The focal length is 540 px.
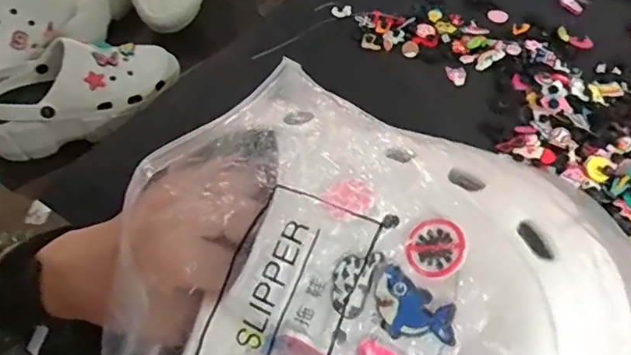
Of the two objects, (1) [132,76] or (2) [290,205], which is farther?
(1) [132,76]

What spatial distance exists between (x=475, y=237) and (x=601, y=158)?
41.0 centimetres

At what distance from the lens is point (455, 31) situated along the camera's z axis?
27.17 inches

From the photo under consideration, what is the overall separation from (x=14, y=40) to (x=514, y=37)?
24.55 inches

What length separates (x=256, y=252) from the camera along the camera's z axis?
230 millimetres

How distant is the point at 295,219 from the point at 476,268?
0.073 m

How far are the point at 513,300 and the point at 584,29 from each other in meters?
0.635

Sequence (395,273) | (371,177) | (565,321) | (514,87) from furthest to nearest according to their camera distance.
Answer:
(514,87) > (371,177) > (395,273) > (565,321)

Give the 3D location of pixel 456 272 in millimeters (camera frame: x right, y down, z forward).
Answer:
(53, 36, 206)

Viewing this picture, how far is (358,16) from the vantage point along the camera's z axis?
713 millimetres

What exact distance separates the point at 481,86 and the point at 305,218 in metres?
0.473

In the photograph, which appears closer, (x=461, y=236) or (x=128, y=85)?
(x=461, y=236)

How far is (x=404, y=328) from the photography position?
0.210m

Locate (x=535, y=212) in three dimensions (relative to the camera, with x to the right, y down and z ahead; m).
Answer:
(0.087, 0.014, 0.215)

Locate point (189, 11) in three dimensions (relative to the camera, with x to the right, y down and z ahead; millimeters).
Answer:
(-188, -249, 795)

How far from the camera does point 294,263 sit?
0.222 m

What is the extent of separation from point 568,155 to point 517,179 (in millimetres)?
374

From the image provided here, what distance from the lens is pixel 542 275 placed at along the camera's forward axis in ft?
0.641

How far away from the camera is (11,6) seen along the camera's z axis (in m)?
0.635

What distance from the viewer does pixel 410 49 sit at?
672 millimetres

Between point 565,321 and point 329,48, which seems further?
point 329,48

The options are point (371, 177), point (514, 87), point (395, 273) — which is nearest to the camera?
point (395, 273)

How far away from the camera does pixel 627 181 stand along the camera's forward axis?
0.527 metres
